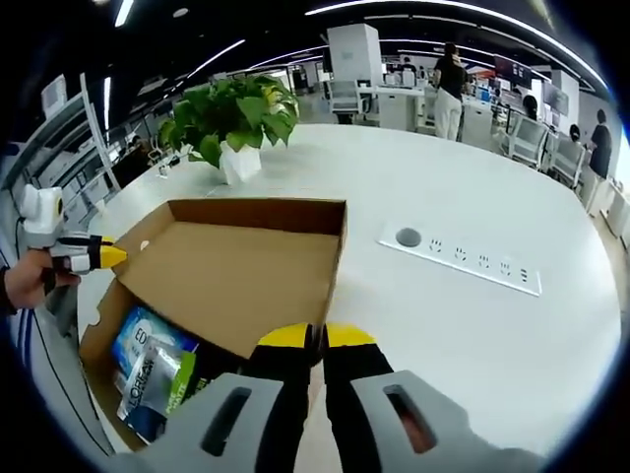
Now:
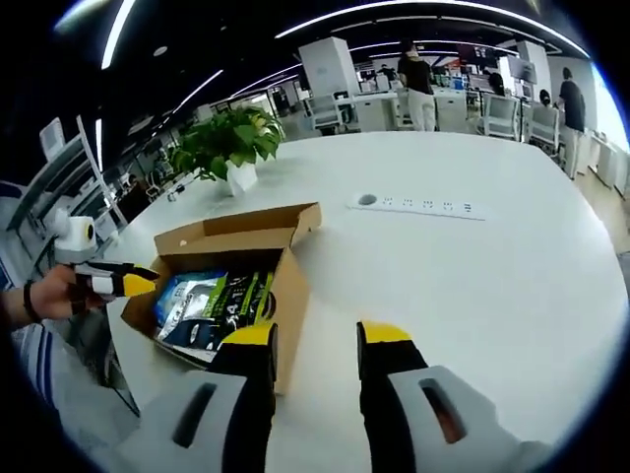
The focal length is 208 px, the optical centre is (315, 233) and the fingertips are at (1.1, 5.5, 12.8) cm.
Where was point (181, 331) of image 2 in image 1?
[142, 417]
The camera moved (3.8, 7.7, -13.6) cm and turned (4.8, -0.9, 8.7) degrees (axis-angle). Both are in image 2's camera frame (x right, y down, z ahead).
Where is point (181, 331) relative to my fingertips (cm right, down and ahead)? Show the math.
In image 1: (142, 417)
Lens distortion: too large to triangulate
Depth: about 19.9 cm
Right of the camera: about -16.8 cm
Down from the camera: about 12.4 cm
Offset = (right, down, depth) - fingertips = (-16.8, 12.4, 19.9) - (1.1, 5.5, 12.8) = (-17.9, 6.9, 7.1) cm
Between the fingers? no
